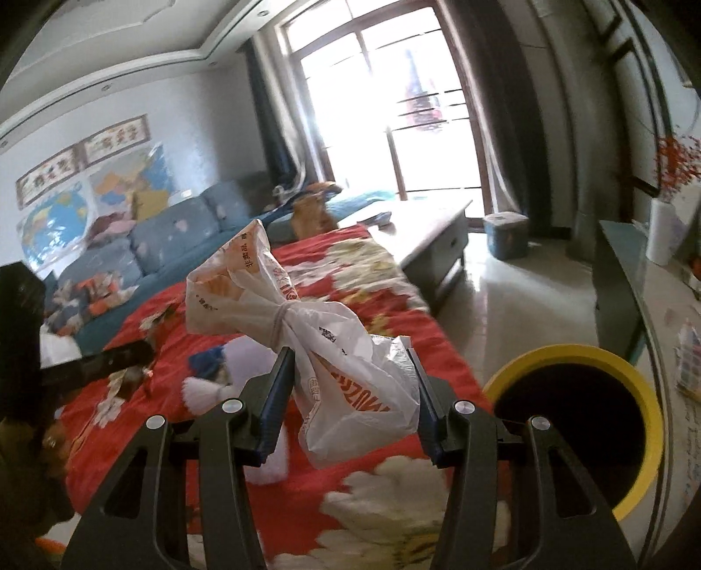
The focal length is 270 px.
1. Looking at this photo, what's the depth of the knotted white bag @ [316, 346] (meters)?
0.109m
2. Guess how far the bin @ [569, 355] is from the lens. I need it in meters.
0.269m
3. quick check: the surface at [451, 190] or the surface at [361, 374] closer to cam?
the surface at [361, 374]
4. Please determine whether the surface at [331, 489] is closer to the camera than the surface at [365, 91]. Write 1 for yes and 0 for no.
1
5. The surface at [295, 517]: more than 0.1m from the lens or not? Write 1 for yes and 0 for no.
1
6. Work out how far the surface at [345, 185] is from the camera's viewpoint. I need it in meters.
2.777m
7. What is the direct line distance between the bin @ [569, 355] and the knotted white bag @ [316, 346] (meters)?
0.362m
